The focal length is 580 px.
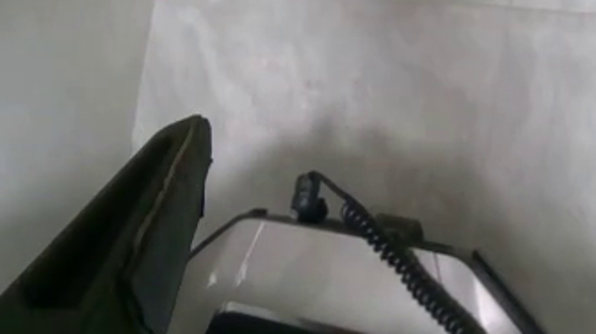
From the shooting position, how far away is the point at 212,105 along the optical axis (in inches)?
37.62

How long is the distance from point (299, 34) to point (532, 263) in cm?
48.1

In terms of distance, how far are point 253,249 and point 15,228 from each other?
0.438 metres

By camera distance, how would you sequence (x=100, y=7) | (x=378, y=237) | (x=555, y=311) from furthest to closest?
(x=100, y=7) → (x=555, y=311) → (x=378, y=237)

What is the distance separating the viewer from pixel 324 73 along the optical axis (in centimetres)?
88.0

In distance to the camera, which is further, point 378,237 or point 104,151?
point 104,151

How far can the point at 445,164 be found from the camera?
2.597 ft

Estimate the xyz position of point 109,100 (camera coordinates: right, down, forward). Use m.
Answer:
(-0.293, -0.107, 0.985)

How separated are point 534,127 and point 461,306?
0.332m

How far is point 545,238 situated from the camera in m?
0.729

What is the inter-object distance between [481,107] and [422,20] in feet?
0.511

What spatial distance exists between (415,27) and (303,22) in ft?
0.587

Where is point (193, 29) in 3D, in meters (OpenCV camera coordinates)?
(-0.166, -0.226, 0.985)

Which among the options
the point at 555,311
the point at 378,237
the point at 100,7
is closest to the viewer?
the point at 378,237

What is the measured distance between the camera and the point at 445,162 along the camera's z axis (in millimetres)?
792

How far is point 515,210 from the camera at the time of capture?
74.8 centimetres

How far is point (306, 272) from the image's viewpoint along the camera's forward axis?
0.587 meters

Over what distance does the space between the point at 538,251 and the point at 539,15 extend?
321 mm

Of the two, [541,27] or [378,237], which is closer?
[378,237]

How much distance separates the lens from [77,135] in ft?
3.105

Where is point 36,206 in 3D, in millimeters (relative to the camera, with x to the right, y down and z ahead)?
(-370, 57, 914)

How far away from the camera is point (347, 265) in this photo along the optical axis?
56.6 centimetres

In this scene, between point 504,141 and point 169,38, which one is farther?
point 169,38
